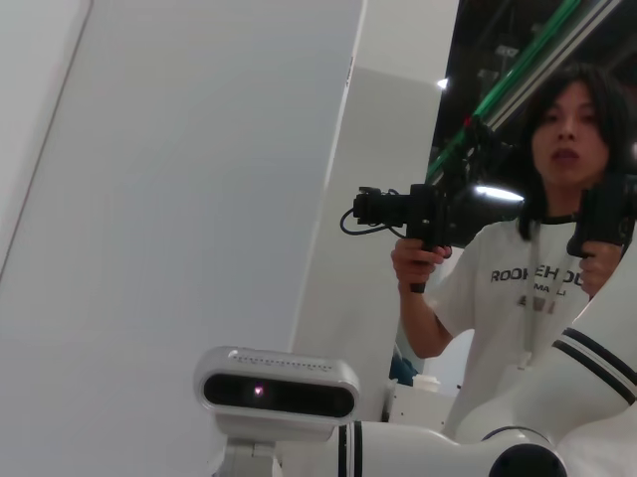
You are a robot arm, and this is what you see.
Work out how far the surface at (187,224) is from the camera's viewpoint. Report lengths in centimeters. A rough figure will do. 82 cm
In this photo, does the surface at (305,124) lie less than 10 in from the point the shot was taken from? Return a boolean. false
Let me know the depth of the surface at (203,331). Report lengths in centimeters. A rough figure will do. 80 cm
